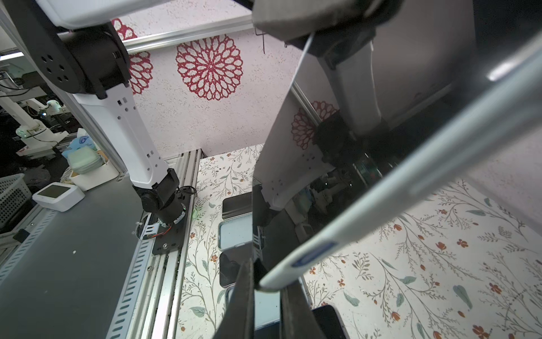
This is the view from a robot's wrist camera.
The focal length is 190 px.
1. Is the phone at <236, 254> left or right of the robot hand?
Left.
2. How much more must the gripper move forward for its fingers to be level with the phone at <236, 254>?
About 22.8cm.
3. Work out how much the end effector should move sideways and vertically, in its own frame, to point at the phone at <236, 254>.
Left by 7.0cm, down by 26.7cm.
